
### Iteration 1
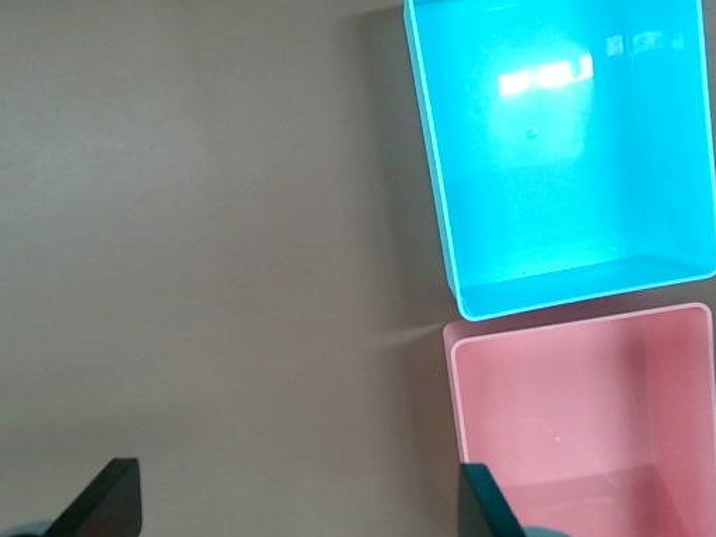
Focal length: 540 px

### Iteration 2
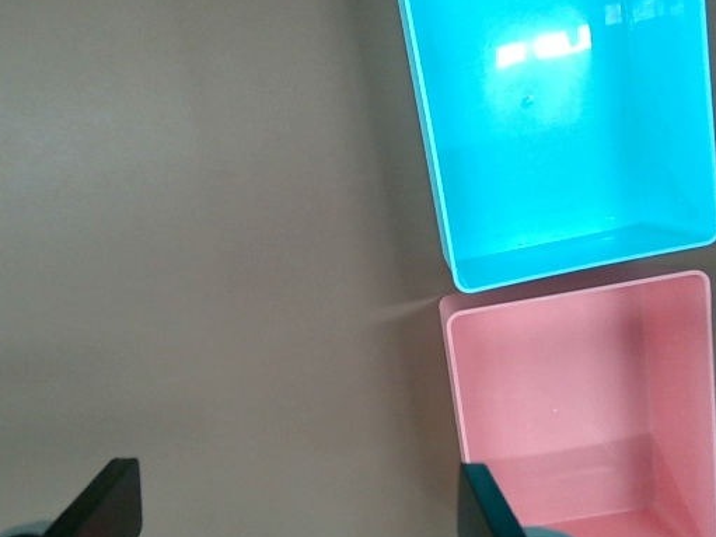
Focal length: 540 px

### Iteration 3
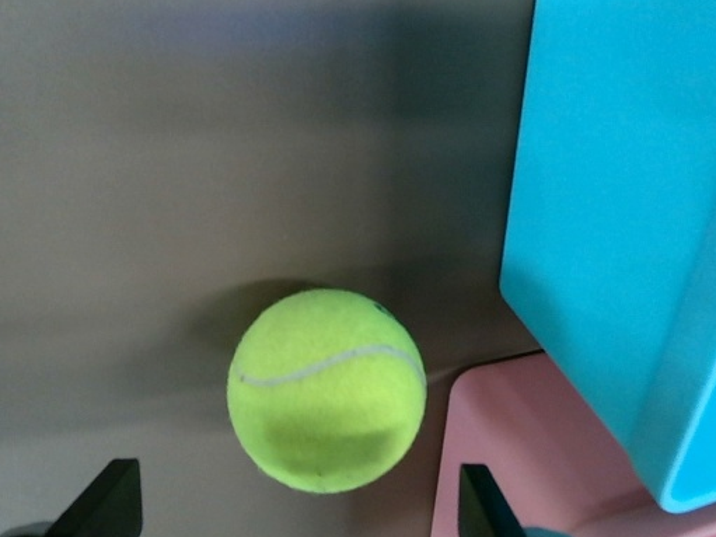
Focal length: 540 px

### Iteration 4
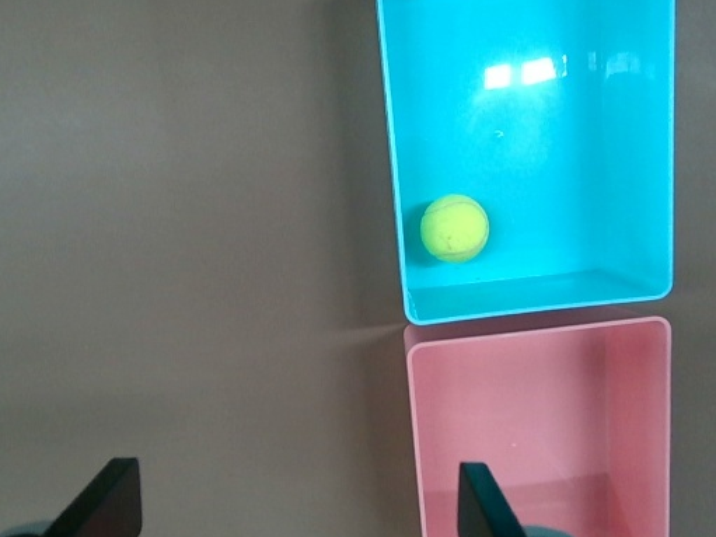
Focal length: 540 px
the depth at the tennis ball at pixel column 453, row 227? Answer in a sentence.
Measured from the camera, the tennis ball at pixel column 453, row 227 is 51.4 centimetres away.
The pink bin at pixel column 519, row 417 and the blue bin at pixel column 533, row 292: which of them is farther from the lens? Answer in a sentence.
Of the pink bin at pixel column 519, row 417 and the blue bin at pixel column 533, row 292, the more distant from the viewpoint is the pink bin.
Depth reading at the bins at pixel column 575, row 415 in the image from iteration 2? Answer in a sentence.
The bins at pixel column 575, row 415 in the image from iteration 2 has a depth from the camera of 61.3 centimetres.
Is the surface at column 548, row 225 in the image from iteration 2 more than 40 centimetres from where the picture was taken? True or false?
True
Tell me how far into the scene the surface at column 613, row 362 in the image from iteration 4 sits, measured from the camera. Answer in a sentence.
From where the picture was taken, the surface at column 613, row 362 in the image from iteration 4 is about 58.9 centimetres away.
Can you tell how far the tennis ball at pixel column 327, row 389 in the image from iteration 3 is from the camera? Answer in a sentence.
The z-distance from the camera to the tennis ball at pixel column 327, row 389 in the image from iteration 3 is 15.7 centimetres.
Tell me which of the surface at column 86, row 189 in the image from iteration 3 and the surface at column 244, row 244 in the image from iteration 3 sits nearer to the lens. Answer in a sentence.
Of the surface at column 86, row 189 in the image from iteration 3 and the surface at column 244, row 244 in the image from iteration 3, the lower depth value goes to the surface at column 86, row 189 in the image from iteration 3.
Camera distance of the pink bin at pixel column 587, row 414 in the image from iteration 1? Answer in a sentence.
The pink bin at pixel column 587, row 414 in the image from iteration 1 sits 60.8 centimetres from the camera.
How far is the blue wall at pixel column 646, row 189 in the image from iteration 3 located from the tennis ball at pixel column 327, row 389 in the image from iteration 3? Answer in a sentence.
The real-world distance between the blue wall at pixel column 646, row 189 in the image from iteration 3 and the tennis ball at pixel column 327, row 389 in the image from iteration 3 is approximately 9.9 centimetres.
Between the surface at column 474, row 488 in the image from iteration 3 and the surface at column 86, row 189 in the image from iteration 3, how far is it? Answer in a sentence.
A straight line from the surface at column 86, row 189 in the image from iteration 3 to the surface at column 474, row 488 in the image from iteration 3 would be 13.0 centimetres long.
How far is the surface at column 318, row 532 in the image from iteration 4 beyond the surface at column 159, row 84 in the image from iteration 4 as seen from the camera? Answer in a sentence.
The surface at column 318, row 532 in the image from iteration 4 sits deeper in the scene than the surface at column 159, row 84 in the image from iteration 4, by 8.5 centimetres.
